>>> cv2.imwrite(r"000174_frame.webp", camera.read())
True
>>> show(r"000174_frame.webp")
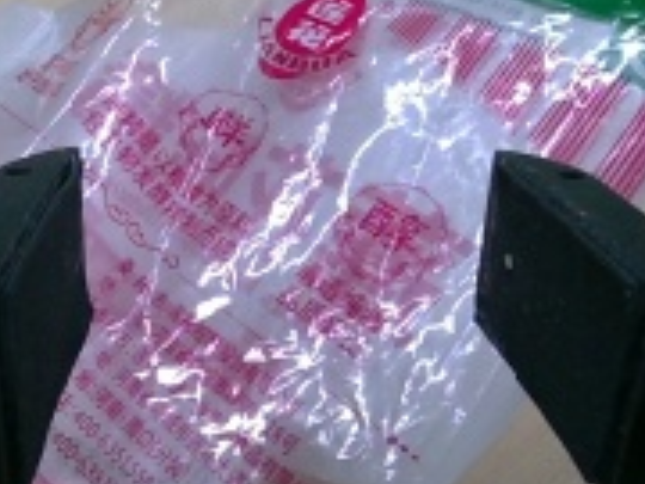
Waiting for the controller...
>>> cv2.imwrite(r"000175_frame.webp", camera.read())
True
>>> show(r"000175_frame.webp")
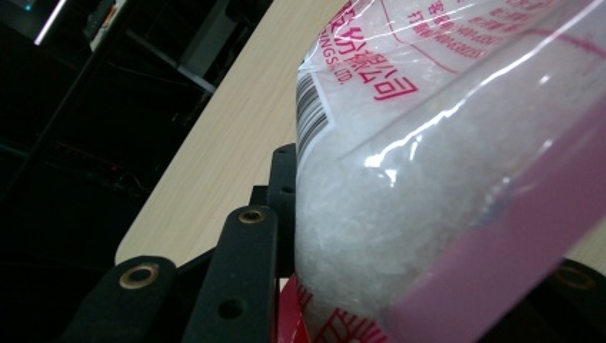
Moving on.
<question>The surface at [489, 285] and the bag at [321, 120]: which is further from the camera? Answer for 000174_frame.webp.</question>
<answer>the bag at [321, 120]</answer>
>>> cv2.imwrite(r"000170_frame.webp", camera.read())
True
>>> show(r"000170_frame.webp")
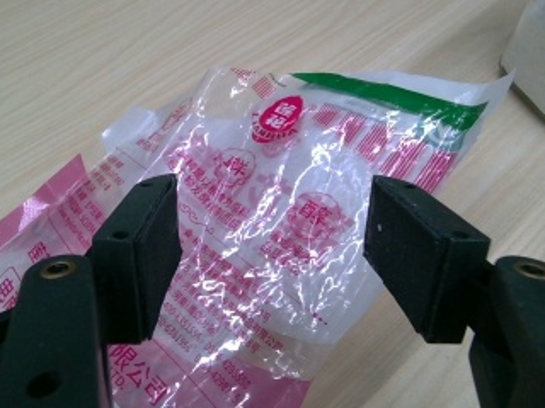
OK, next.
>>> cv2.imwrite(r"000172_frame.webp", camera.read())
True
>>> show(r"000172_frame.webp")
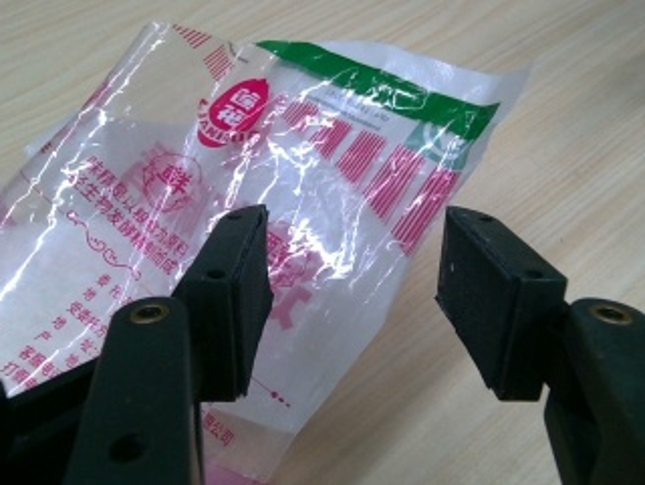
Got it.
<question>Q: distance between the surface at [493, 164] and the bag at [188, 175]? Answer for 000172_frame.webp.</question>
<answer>0.124 meters</answer>
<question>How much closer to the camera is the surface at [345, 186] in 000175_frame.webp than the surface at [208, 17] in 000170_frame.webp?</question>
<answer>0.217 meters</answer>
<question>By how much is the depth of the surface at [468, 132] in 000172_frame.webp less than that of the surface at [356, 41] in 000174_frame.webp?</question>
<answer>0.042 meters</answer>
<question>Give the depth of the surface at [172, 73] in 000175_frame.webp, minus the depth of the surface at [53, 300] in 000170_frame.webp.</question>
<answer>1.536 meters</answer>
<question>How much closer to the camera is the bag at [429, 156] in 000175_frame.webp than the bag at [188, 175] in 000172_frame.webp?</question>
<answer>0.079 meters</answer>
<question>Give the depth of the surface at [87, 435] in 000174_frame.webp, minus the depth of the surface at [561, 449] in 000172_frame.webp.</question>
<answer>0.069 meters</answer>
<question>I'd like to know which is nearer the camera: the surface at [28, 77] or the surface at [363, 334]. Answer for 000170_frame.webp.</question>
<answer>the surface at [363, 334]</answer>
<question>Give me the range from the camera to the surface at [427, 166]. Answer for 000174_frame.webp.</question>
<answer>0.146 meters</answer>
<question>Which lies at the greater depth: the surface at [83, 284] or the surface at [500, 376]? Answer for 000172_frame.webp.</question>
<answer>the surface at [83, 284]</answer>
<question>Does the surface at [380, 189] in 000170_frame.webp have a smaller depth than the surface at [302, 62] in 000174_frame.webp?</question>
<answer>yes</answer>
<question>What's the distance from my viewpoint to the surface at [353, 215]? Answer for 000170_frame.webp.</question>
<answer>0.137 meters</answer>
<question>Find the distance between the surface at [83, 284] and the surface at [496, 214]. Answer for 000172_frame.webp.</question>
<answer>0.145 meters</answer>
